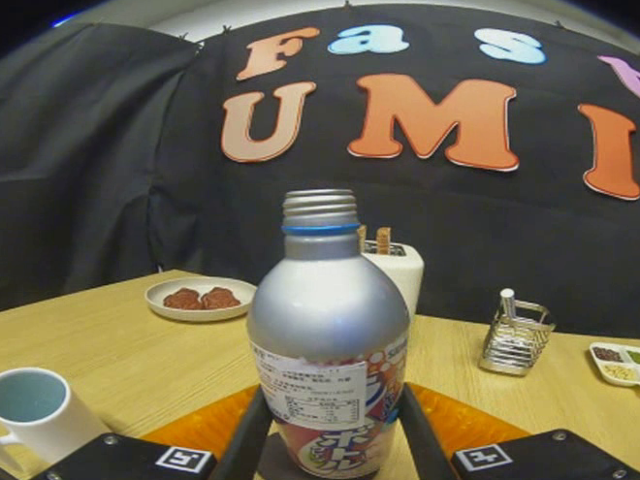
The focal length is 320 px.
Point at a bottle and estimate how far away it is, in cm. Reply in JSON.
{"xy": [330, 346], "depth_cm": 10.1}
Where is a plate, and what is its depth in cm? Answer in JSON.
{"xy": [200, 315], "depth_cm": 48.8}
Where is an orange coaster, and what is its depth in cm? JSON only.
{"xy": [473, 424], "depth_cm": 10.1}
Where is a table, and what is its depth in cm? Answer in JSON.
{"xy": [114, 356], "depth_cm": 35.3}
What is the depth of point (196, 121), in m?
0.792
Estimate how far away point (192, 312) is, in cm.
48.4
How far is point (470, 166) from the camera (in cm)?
62.1
